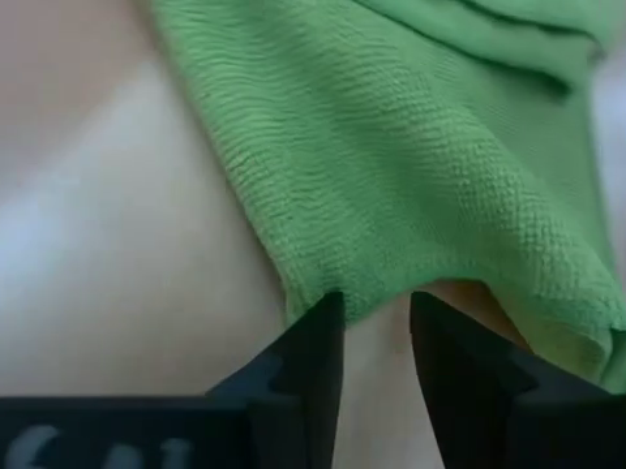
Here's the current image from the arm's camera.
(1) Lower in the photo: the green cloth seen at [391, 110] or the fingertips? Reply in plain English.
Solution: The fingertips are lower in the photo.
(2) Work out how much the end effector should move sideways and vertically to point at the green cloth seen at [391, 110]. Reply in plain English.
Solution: Needs 0.005 m to the right and 0.049 m up to point at the green cloth.
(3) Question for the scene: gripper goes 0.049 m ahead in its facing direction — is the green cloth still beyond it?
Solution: no
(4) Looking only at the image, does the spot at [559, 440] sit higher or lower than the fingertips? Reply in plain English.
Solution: In the image, the spot at [559, 440] appears lower than the fingertips.
